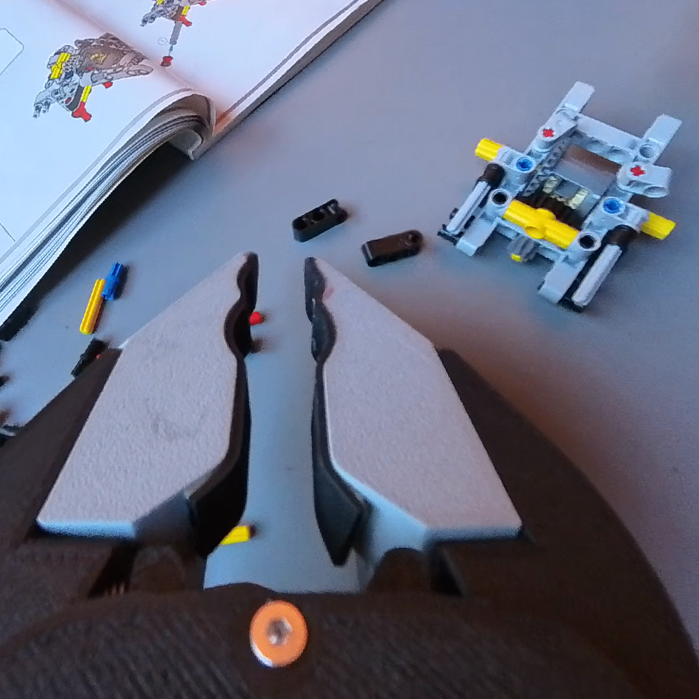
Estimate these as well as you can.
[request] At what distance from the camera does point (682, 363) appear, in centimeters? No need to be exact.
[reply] 18
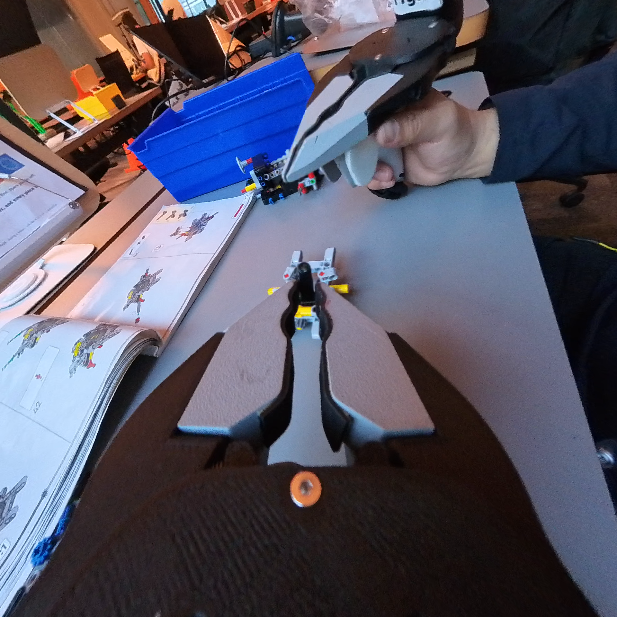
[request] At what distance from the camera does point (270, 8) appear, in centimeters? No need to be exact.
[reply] 311
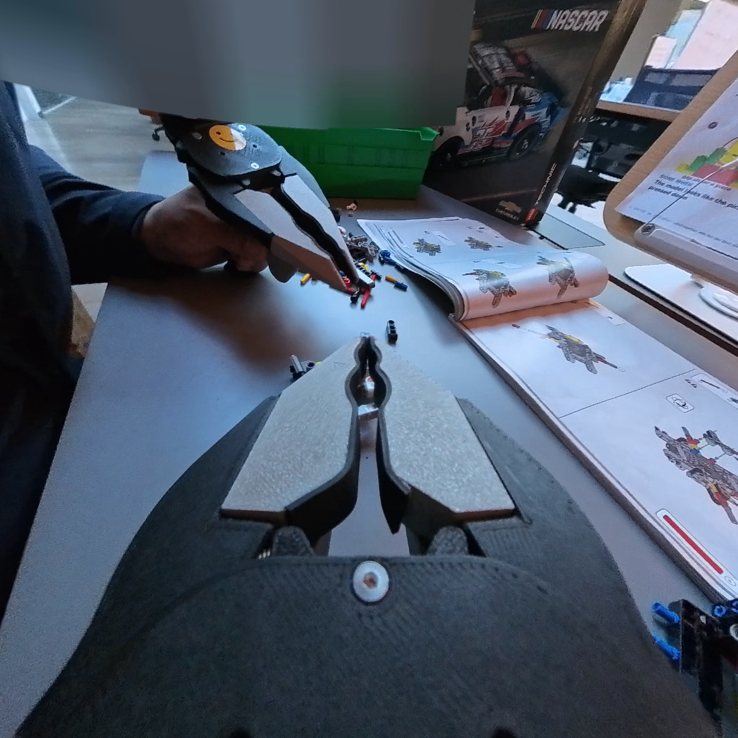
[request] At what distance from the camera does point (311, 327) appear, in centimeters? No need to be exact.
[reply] 28
